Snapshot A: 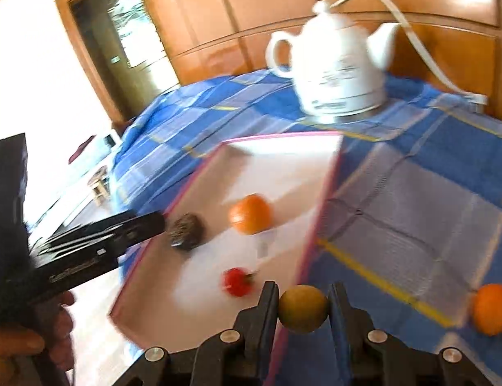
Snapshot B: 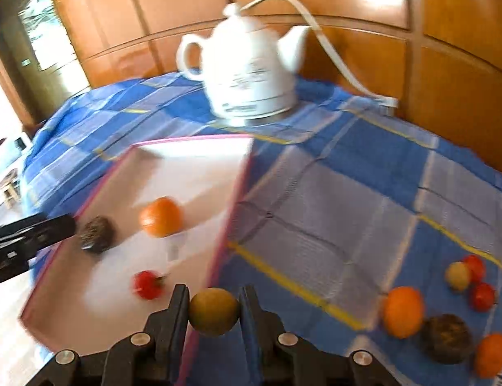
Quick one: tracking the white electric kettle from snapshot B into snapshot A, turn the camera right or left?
Right.
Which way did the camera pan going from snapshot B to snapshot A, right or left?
Left.
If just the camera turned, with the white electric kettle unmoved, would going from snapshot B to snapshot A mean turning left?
Yes.
